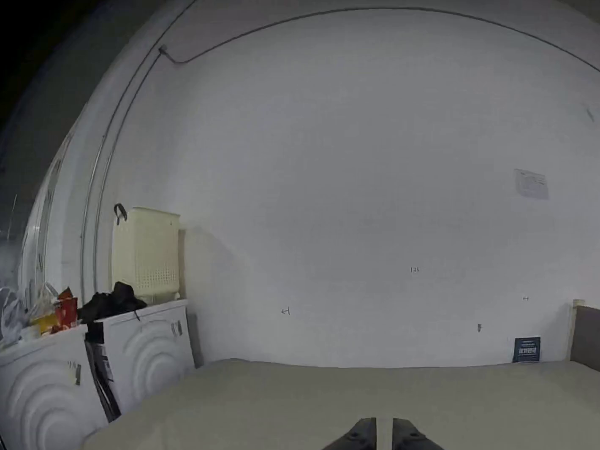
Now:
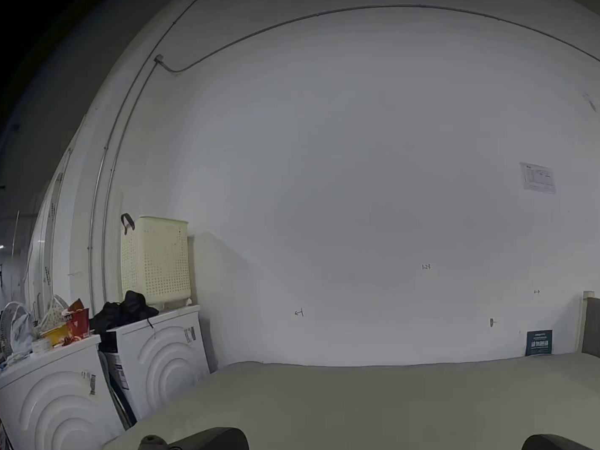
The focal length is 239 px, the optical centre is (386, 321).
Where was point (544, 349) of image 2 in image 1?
[531, 356]
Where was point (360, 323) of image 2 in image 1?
[347, 323]
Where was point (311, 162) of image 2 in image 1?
[305, 160]
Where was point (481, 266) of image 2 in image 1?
[471, 271]
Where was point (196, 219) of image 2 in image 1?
[189, 212]
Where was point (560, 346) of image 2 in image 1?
[548, 354]
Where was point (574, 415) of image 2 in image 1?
[559, 423]
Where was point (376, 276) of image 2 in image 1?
[364, 277]
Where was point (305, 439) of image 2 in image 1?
[285, 438]
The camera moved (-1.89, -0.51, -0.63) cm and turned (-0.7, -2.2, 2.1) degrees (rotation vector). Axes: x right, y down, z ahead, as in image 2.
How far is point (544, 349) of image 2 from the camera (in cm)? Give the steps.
Same point in image 1: (531, 356)
Lens distortion: too large to triangulate
Depth by eye ≈ 116.3 cm
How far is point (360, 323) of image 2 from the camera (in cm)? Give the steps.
Same point in image 1: (347, 323)
Lens distortion: small
Corrected for the turn = (347, 323) rotated by (0.7, 2.2, -2.1) degrees = (356, 321)
Shift in x = 356 - 360 = -4 px, too small to triangulate
Depth by eye ≈ 116.3 cm
